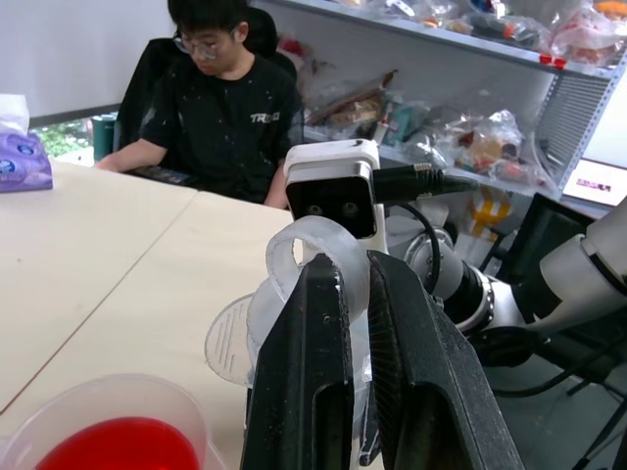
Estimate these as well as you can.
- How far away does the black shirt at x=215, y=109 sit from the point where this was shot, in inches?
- It's 40.6 in away.
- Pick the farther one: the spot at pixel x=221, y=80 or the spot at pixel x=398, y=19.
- The spot at pixel x=398, y=19, I'd say.
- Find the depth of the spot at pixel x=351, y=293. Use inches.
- The spot at pixel x=351, y=293 sits about 3.7 in away.
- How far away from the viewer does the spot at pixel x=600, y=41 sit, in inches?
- The depth is 48.6 in.
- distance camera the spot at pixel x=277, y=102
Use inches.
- It's roughly 41.5 in from the lens.
